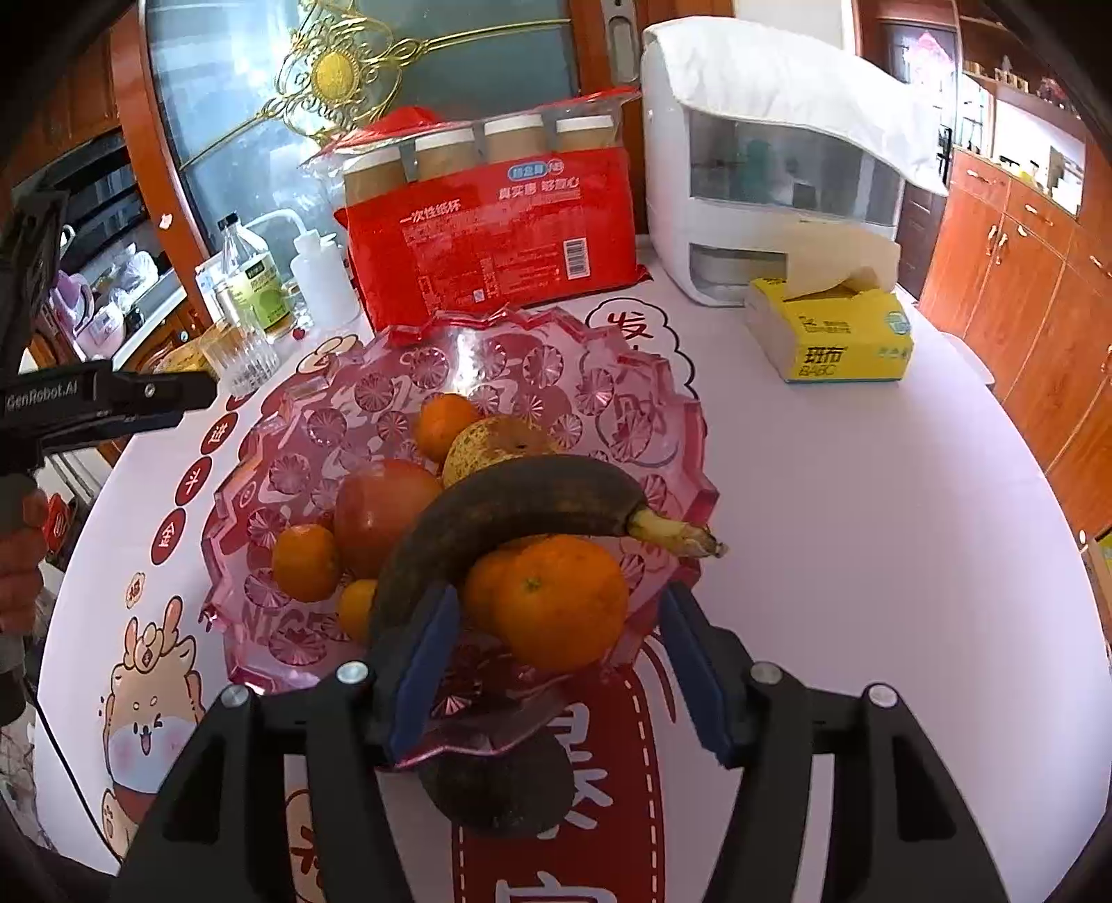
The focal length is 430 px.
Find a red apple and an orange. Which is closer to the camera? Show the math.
Red apple: pixel (386, 511), depth: about 18.8 cm
Orange: pixel (560, 601), depth: about 12.4 cm
Compare the depths: 12.4 < 18.8
Answer: orange
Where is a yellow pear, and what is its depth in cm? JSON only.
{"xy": [497, 442], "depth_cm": 20.7}
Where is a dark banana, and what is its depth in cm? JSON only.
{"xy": [515, 511], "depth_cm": 16.2}
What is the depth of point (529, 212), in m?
0.330
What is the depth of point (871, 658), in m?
0.167
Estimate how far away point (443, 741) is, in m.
0.117
